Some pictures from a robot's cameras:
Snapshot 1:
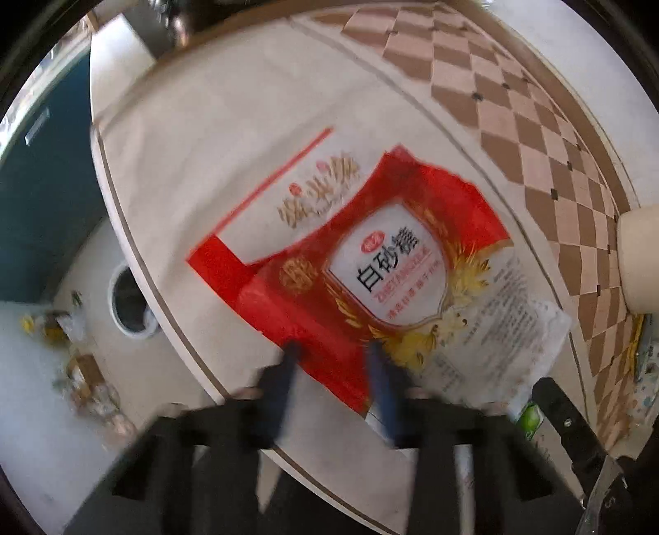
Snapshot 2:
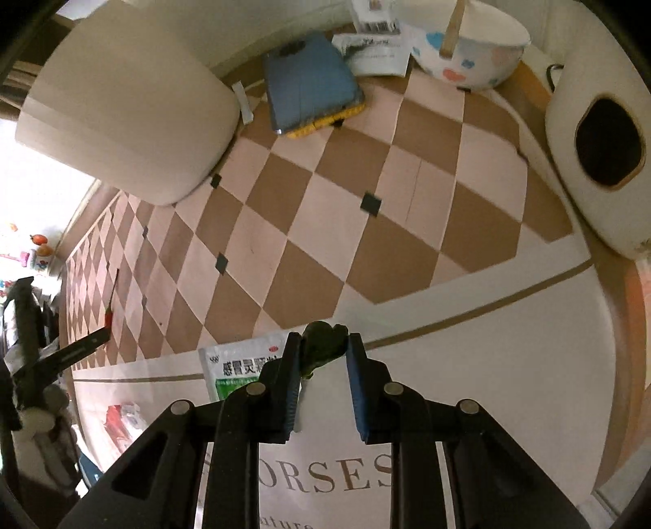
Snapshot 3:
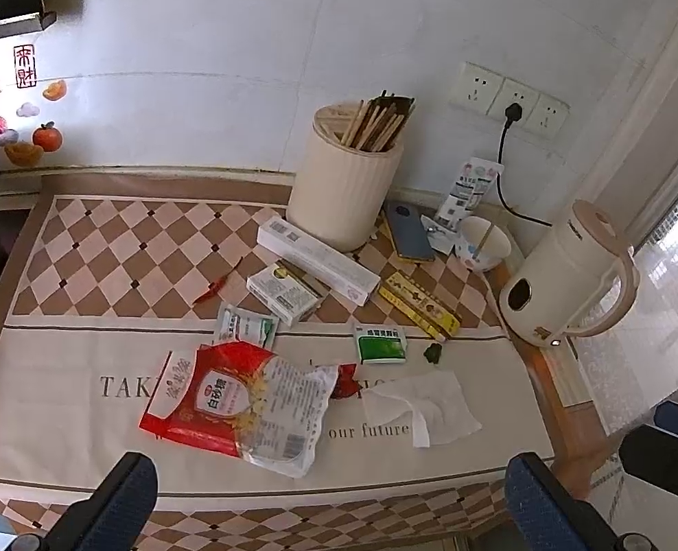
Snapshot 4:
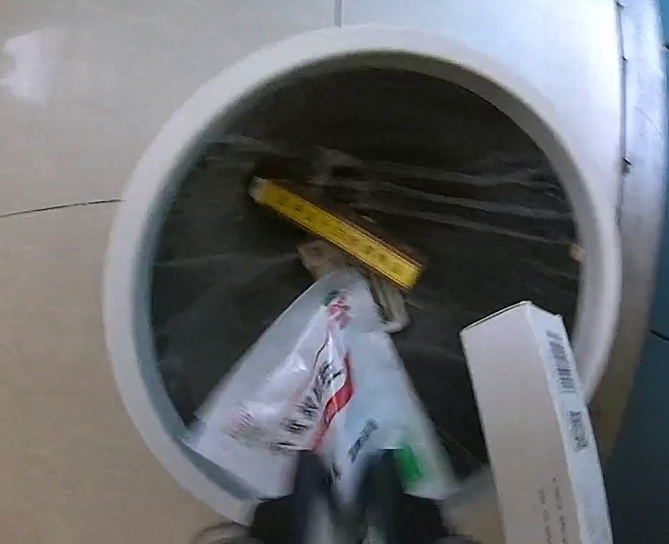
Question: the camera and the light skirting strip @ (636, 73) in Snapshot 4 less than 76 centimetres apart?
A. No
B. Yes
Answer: B

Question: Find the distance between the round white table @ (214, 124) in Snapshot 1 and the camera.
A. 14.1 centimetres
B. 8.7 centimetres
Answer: A

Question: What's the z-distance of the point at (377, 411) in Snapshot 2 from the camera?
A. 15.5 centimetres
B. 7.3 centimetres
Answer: B

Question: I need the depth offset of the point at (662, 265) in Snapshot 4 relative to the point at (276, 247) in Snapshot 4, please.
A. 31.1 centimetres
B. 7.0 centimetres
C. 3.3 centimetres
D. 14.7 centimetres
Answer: B

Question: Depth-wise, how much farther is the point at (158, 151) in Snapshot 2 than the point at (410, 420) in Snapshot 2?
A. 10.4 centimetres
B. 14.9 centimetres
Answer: A

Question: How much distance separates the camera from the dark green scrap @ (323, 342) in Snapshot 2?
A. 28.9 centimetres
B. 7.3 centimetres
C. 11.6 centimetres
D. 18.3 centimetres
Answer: C

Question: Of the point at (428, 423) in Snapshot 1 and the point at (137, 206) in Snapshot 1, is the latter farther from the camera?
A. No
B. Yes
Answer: B

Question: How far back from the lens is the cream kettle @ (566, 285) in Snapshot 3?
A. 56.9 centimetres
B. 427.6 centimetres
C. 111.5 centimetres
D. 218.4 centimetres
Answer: A

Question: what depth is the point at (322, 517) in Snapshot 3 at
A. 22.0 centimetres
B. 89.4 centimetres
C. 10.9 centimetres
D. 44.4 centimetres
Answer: D

